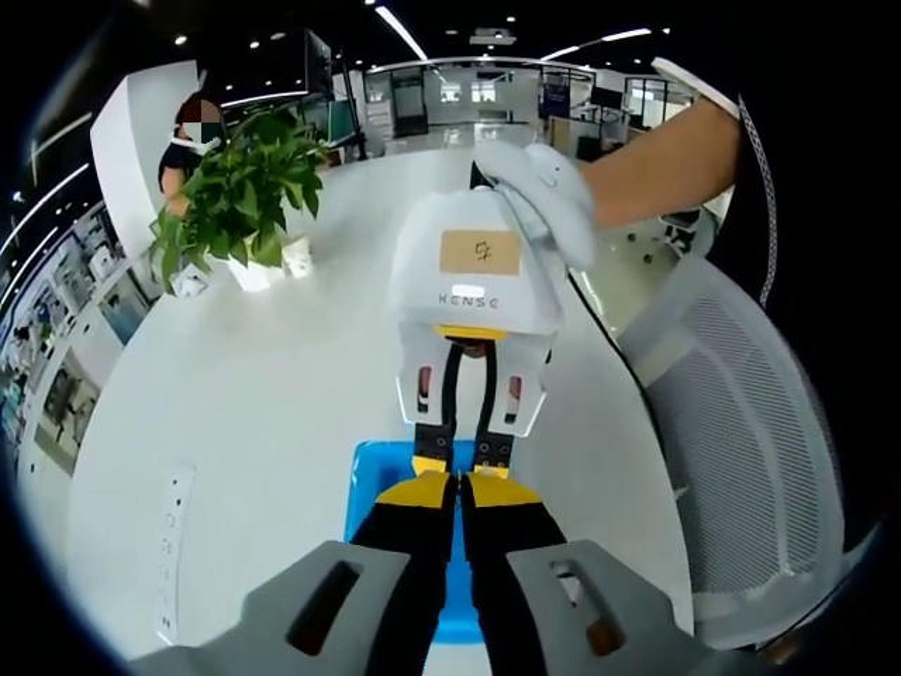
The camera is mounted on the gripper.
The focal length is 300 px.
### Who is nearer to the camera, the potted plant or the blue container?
The blue container.

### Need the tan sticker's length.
0.026 meters.

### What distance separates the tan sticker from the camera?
0.093 meters.

